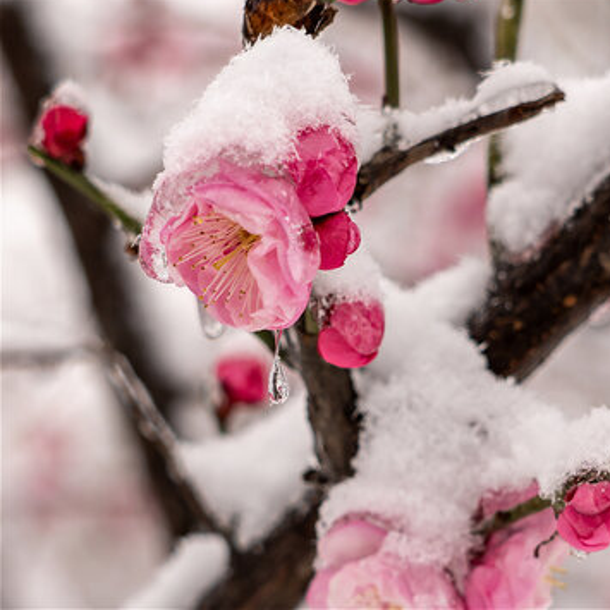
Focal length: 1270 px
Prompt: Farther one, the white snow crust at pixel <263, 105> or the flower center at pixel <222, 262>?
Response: Seen from the camera, of the white snow crust at pixel <263, 105> and the flower center at pixel <222, 262> the further one is the flower center.

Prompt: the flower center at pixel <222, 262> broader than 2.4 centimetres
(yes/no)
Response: No.

